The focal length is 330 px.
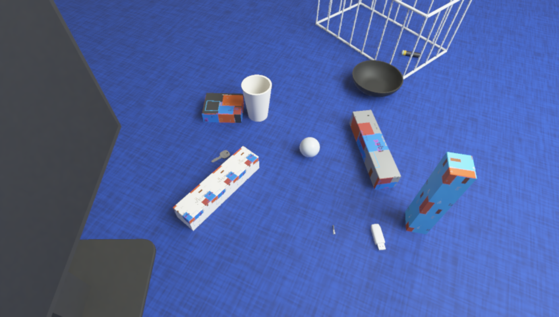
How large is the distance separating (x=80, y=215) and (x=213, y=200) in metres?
0.213

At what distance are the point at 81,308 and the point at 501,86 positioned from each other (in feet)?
3.459

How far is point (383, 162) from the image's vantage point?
660mm

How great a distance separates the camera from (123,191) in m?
0.654

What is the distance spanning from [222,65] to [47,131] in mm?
547

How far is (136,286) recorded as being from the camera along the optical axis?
536mm

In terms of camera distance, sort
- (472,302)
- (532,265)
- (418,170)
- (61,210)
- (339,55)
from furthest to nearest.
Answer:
(339,55) > (418,170) > (532,265) > (472,302) > (61,210)

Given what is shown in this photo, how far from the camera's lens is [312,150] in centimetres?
68.3

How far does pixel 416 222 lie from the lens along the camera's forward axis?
0.584 metres

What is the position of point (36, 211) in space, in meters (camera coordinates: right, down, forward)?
(-0.294, 0.063, 0.396)

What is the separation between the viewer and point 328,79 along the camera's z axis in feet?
2.857

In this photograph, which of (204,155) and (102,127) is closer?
(102,127)

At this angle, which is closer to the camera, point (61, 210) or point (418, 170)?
point (61, 210)

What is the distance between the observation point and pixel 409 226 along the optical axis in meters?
0.600

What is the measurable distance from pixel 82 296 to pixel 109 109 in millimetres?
307

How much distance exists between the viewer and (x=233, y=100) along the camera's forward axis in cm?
77.6

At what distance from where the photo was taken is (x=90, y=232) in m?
0.601

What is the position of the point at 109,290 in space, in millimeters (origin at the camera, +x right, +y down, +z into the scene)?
(-276, 214, 531)

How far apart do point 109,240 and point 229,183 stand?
233mm

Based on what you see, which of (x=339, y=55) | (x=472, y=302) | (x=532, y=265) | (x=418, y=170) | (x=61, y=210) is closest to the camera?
(x=61, y=210)

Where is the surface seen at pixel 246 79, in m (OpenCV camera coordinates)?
(-0.074, -0.175, 0.725)

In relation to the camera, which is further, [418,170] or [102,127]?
[418,170]

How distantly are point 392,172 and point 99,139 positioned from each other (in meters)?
0.535
